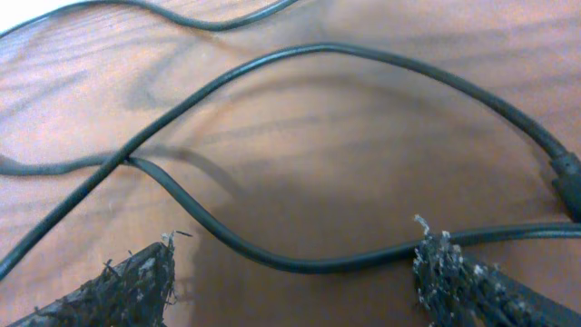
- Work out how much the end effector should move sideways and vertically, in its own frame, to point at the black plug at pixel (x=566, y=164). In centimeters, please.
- right: 9.5 cm, then up: 2.9 cm
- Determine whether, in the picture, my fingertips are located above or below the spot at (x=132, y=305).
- above
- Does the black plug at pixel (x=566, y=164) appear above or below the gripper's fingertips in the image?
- above
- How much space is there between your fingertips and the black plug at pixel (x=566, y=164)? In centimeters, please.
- 10.1 cm
